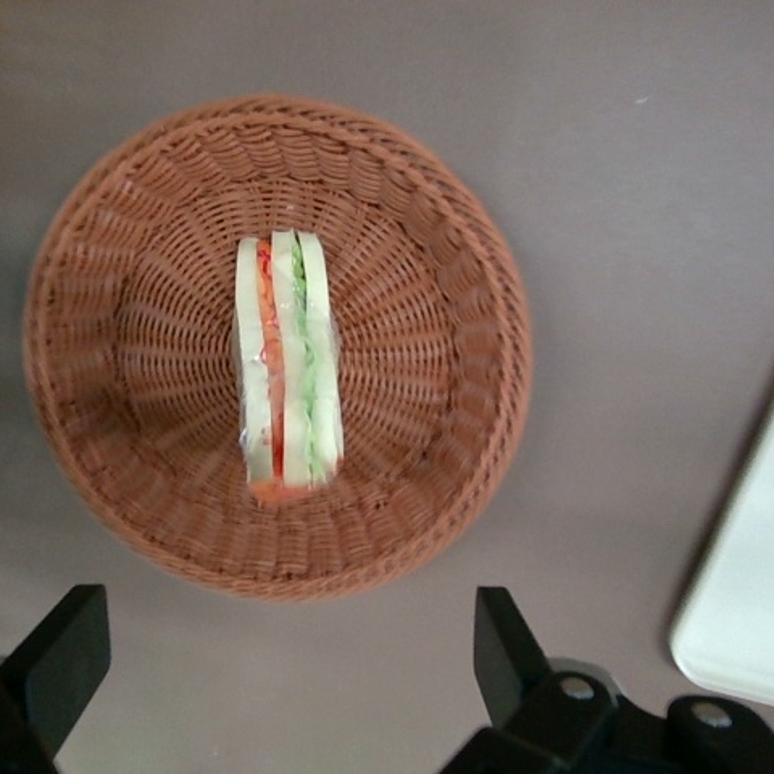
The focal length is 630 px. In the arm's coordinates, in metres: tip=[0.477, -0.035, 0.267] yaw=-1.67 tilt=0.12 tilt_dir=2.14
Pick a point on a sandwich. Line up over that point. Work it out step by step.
Sandwich: pixel (286, 384)
Spot straight below the gripper: (345, 427)
Offset right in the image: about -0.028 m
Offset up in the image: about 0.022 m
Image right, in the arm's axes = (cos(yaw), sin(yaw)) = (cos(-1.67), sin(-1.67)) = (-0.099, -0.995)
Image up, in the arm's axes = (-sin(yaw), cos(yaw)) = (0.995, -0.099)
Move = offset right * image right + offset up * image up = -0.028 * (-0.099, -0.995) + 0.022 * (0.995, -0.099) = (0.025, 0.026) m
Target = tip + move = (0.477, -0.035) + (0.025, 0.026) = (0.502, -0.009) m
Distance to move = sqrt(0.025^2 + 0.026^2) = 0.036 m
Lined up already (within 0.02 m)? 0.036 >= 0.02, so no
